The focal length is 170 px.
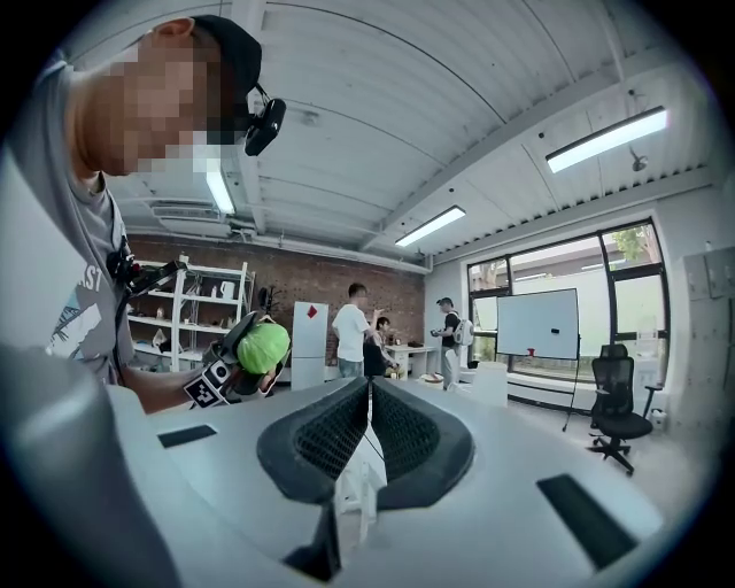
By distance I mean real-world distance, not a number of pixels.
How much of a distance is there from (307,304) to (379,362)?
4.466 feet

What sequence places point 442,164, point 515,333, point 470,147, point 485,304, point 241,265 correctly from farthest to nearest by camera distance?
1. point 485,304
2. point 241,265
3. point 515,333
4. point 442,164
5. point 470,147

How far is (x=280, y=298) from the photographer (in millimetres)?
2927

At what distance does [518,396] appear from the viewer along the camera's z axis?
2041 mm

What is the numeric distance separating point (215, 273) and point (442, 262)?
4.483 metres

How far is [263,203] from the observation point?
2193 mm

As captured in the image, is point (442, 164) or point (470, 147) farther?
point (442, 164)

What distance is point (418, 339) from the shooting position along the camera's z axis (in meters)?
4.166

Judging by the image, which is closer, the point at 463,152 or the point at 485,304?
the point at 463,152

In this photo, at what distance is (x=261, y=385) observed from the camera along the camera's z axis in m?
0.225

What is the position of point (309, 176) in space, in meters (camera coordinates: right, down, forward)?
(-0.690, -1.355, 1.730)

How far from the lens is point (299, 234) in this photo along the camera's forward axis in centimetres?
326.7

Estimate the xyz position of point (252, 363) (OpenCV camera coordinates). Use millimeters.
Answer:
(-180, 108, 227)

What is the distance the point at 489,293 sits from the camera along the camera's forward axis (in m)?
3.064

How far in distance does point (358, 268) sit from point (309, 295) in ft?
3.888

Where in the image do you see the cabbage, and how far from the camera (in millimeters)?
(263, 346), 236 millimeters

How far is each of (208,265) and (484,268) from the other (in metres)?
5.309

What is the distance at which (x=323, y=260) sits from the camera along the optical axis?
3.352m
